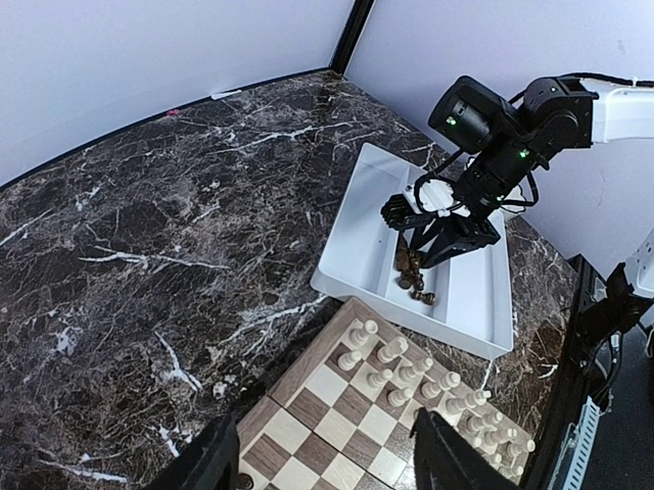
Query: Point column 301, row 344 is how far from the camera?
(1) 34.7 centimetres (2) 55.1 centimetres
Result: (1)
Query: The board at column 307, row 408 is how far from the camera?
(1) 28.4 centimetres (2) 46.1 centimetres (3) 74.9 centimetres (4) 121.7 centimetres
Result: (1)
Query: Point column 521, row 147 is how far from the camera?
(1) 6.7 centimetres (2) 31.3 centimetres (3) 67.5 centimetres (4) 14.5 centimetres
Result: (2)
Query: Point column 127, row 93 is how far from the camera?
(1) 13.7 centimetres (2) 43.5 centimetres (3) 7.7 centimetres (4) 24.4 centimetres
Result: (2)
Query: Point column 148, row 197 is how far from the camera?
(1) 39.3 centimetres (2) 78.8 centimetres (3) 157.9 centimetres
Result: (1)
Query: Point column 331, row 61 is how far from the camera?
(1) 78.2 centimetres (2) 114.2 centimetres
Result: (1)
